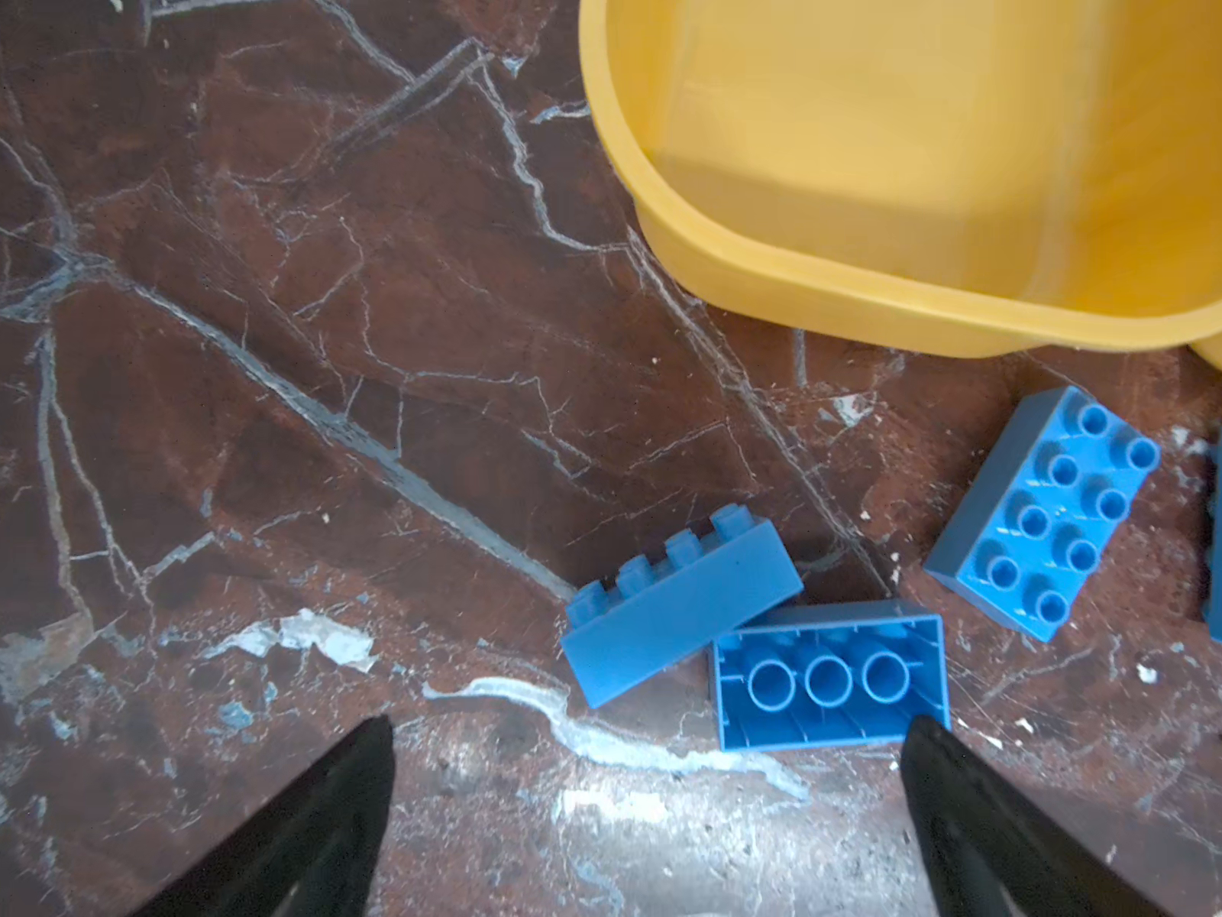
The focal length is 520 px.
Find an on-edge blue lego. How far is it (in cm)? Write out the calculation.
Position in the image: (1068, 466)
Opposite edges: (983, 611), (1105, 408)
Span in the image = √((1105 − 983)² + (611 − 408)²) = 237 px
True span ≈ 6.4 cm
Depth = focal length × true span ÷ span in the image = 520 × 6.4 ÷ 237 = 14.0 cm
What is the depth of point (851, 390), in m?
0.169
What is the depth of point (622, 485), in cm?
16.9
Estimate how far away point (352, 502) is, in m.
0.169
